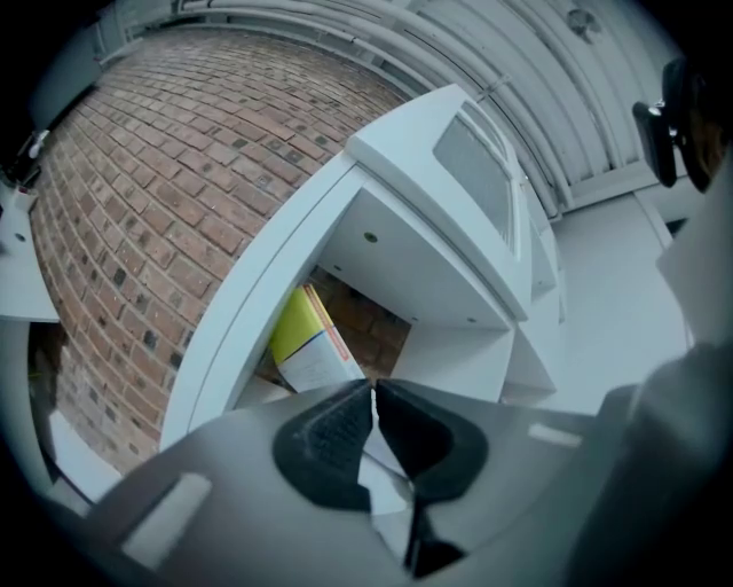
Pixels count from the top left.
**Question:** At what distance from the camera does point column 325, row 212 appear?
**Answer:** roughly 10.4 cm

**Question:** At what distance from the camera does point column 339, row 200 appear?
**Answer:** roughly 10.9 cm

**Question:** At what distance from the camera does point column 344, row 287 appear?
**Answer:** roughly 41.9 cm

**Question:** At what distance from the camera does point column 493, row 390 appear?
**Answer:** roughly 17.8 cm

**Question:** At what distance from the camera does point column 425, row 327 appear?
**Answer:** roughly 35.4 cm

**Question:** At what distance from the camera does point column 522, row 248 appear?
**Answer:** roughly 21.0 cm

